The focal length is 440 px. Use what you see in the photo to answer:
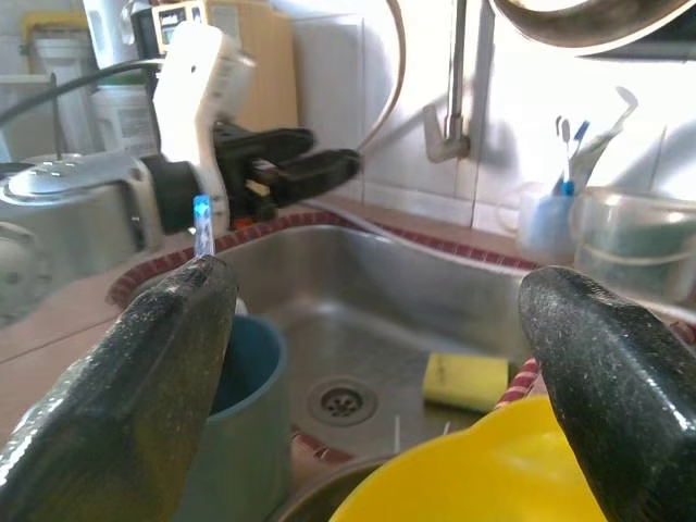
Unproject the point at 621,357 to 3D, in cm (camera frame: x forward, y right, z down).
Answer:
(6.4, 4.0, 1.5)

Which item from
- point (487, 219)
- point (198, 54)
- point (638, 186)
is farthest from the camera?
point (487, 219)

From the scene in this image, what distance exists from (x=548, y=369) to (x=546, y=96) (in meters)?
0.487

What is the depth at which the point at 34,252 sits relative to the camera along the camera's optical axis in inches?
7.31

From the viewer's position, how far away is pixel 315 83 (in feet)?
2.287

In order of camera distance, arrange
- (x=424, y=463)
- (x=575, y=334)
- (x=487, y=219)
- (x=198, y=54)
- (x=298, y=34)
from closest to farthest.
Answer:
(x=575, y=334)
(x=424, y=463)
(x=198, y=54)
(x=487, y=219)
(x=298, y=34)

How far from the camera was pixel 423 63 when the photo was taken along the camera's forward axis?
57.2 cm

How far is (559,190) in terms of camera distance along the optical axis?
0.452m

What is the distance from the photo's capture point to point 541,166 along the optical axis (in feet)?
1.704

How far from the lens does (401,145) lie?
0.631m

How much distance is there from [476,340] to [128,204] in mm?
442

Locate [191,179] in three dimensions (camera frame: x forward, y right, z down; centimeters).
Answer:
(22.5, -8.2, -3.8)

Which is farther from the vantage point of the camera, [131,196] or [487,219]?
[487,219]

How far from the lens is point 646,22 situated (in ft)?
1.222

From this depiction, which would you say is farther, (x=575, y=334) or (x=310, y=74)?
(x=310, y=74)

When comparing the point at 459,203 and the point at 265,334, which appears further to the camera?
the point at 459,203

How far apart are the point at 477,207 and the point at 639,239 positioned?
0.761 ft

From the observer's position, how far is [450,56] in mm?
516

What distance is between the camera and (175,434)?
0.067m

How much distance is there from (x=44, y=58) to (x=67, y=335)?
2.136ft

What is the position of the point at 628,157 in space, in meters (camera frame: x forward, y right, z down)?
(0.459, 0.291, -0.102)

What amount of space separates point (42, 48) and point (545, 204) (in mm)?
869

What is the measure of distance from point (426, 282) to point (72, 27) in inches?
30.52
